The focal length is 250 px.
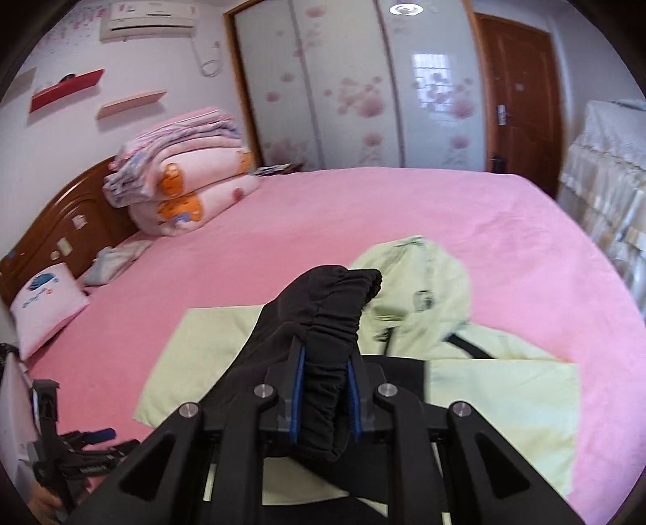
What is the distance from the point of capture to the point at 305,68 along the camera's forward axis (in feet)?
4.698

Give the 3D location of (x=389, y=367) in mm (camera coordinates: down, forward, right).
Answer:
(109, 282, 79)

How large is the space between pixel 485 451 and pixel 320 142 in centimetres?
213.4

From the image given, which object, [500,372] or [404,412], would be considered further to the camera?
[500,372]

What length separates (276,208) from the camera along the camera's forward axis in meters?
0.933

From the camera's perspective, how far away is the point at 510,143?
61.62 inches

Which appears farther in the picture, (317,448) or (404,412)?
(317,448)

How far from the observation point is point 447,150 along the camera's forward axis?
1495mm

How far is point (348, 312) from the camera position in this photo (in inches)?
4.86

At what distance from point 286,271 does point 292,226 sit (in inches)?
9.87

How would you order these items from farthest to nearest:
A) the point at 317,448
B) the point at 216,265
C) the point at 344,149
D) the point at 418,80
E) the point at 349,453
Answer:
1. the point at 344,149
2. the point at 418,80
3. the point at 216,265
4. the point at 349,453
5. the point at 317,448

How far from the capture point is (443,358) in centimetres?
28.4

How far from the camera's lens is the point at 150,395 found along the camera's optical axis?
0.289 m

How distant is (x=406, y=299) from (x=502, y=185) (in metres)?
0.904

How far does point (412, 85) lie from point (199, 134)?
1.456m

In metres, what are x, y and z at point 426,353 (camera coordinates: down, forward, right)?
(0.098, 0.294, 0.134)

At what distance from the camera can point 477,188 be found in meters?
0.812
